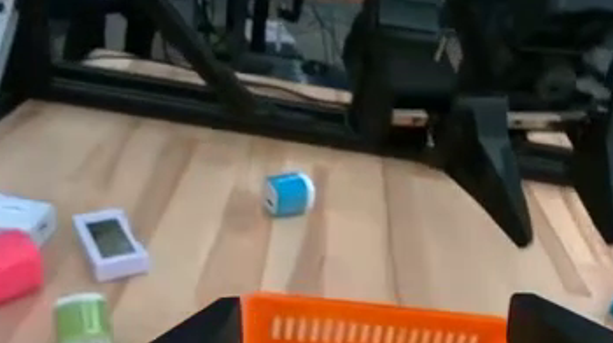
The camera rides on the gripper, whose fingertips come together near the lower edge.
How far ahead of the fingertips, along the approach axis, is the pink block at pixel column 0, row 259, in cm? 21.0
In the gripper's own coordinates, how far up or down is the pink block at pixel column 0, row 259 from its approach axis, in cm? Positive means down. 7.9
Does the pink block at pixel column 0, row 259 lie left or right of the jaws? left
